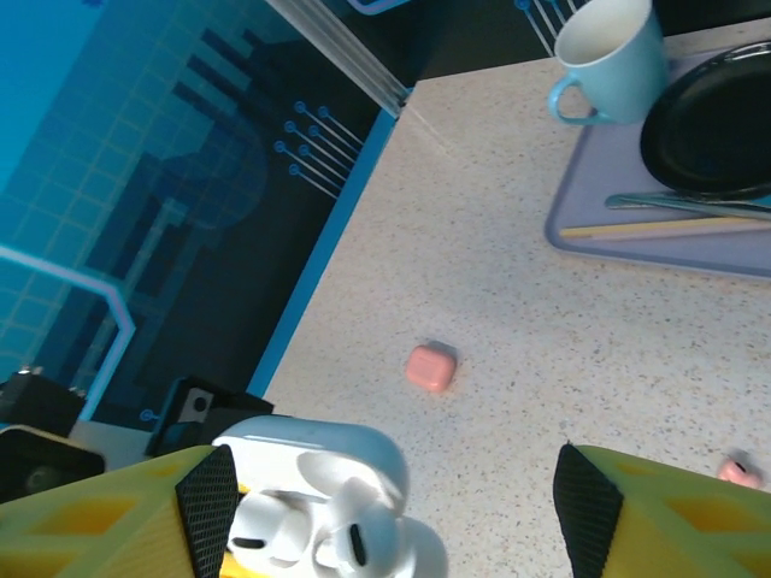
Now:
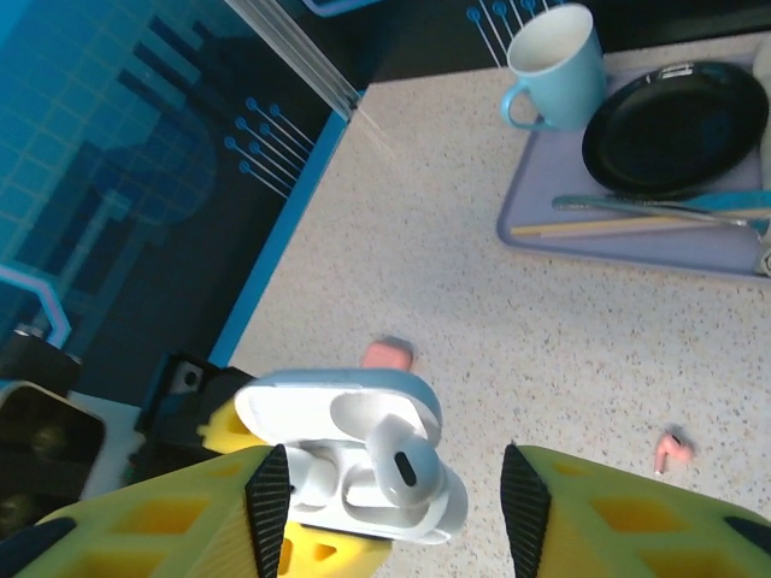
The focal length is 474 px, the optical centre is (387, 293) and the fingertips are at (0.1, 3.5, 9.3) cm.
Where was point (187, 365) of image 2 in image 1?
[197, 391]
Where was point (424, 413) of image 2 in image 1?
[385, 483]
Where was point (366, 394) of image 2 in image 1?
[328, 455]
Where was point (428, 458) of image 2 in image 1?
[385, 533]
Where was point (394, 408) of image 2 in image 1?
[357, 472]
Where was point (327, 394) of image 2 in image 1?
[290, 451]
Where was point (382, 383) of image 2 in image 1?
[344, 446]
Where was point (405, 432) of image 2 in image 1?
[366, 500]
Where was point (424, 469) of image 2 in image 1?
[379, 545]
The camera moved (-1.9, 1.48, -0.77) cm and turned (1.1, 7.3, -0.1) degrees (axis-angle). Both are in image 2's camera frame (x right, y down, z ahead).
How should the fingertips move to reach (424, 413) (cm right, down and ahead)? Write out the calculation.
Same point in image 1: (385, 483)
Lens distortion: small
With the camera's turn undone = (385, 483) rotated by (-1.1, -7.3, 0.1) degrees = (324, 495)
Disparity in x = 324 - 424 = -100 px
Pixels from centre = 324 - 387 = -63 px
Depth = (focal length * move right - pixels from centre * move ahead) / disparity = (474 * (-1.9) - (-63) * (-0.77)) / (-100) = (-900.6 - 48.51) / (-100) = -949.11 / (-100) = 9.5 cm
Right of the camera = (x - centre x) * depth / focal length = (424 - 387) * 9.5 / 474 = 0.7 cm
Down from the camera = (y - centre y) * depth / focal length = (413 - 293) * 9.5 / 474 = 2.4 cm
From the fingertips = (right, down, depth) - fingertips = (0.7, 2.4, 9.5) - (0.1, 3.5, 9.3) = (0.6, -1.1, 0.2) cm
Between the fingers? maybe
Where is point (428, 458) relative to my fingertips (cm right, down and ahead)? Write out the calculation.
Same point in image 1: (385, 533)
Lens distortion: small
With the camera's turn undone = (385, 533) rotated by (-1.1, -7.3, 0.1) degrees = (323, 547)
Disparity in x = 323 - 428 = -105 px
Pixels from centre = 323 - 387 = -64 px
Depth = (focal length * move right - pixels from centre * move ahead) / disparity = (474 * (-1.9) - (-64) * (-0.77)) / (-105) = (-900.6 - 49.28) / (-105) = -949.88 / (-105) = 9.0 cm
Right of the camera = (x - centre x) * depth / focal length = (428 - 387) * 9.0 / 474 = 0.8 cm
Down from the camera = (y - centre y) * depth / focal length = (458 - 293) * 9.0 / 474 = 3.1 cm
From the fingertips = (right, down, depth) - fingertips = (0.8, 3.1, 9.0) - (0.1, 3.5, 9.3) = (0.7, -0.4, -0.3) cm
Between the fingers? yes
